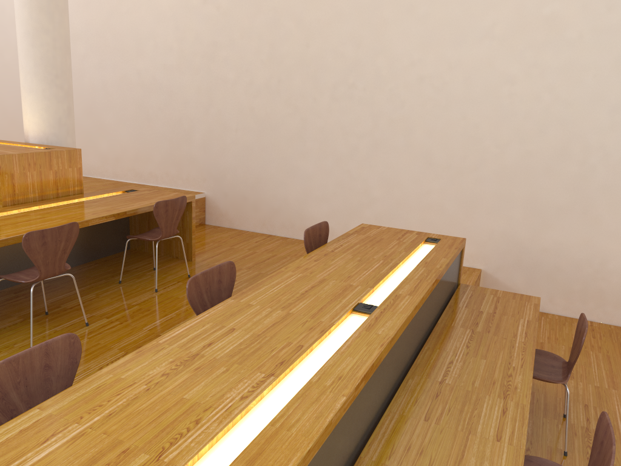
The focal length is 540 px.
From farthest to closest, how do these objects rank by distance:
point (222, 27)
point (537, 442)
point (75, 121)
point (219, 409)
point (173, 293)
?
point (75, 121)
point (222, 27)
point (173, 293)
point (537, 442)
point (219, 409)

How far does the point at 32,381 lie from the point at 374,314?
1299 millimetres

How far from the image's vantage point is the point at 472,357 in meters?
2.63

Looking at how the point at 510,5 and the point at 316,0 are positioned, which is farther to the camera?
the point at 316,0

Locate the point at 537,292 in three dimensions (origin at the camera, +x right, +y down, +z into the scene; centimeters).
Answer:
(209, 55, 495)

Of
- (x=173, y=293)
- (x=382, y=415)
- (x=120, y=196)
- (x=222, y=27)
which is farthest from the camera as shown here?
(x=222, y=27)

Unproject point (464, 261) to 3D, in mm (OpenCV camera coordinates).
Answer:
(1479, 271, 5173)

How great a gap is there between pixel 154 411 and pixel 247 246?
3978 millimetres

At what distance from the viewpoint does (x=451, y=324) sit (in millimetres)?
3020

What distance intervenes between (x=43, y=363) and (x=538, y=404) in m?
2.92

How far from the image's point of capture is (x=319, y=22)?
5.29m

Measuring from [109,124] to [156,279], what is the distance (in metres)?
3.34

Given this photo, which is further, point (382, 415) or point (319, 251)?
point (319, 251)

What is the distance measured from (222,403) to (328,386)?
341 millimetres

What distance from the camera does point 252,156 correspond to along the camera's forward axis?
19.4 ft

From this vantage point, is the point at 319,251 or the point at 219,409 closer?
the point at 219,409

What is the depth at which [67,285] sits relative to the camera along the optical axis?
163 inches

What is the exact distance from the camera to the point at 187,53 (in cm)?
598

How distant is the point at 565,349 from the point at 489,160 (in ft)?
5.76

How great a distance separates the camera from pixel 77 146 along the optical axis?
6942 millimetres

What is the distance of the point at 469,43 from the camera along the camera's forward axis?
15.6 ft

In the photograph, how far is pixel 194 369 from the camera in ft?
5.77

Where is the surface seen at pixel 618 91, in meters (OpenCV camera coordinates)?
(2.51, -1.15, 4.38)
